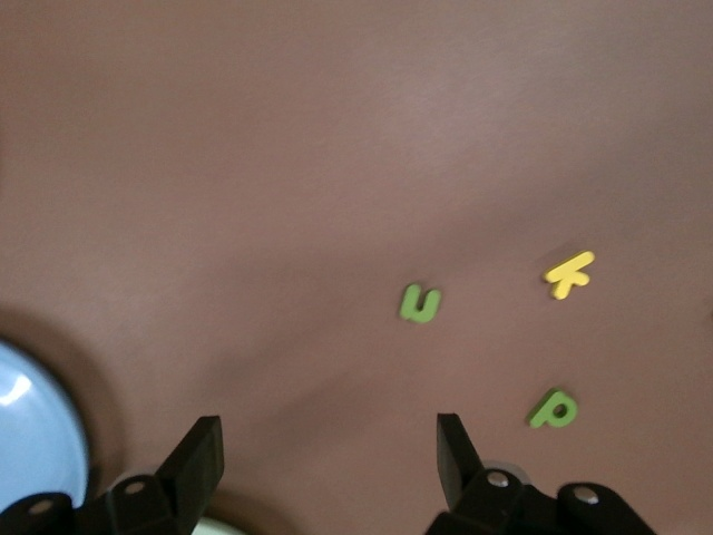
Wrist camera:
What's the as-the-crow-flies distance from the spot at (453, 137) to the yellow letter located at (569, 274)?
4.8 inches
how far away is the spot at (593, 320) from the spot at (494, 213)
4.2 inches
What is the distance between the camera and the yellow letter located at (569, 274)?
11.5 inches
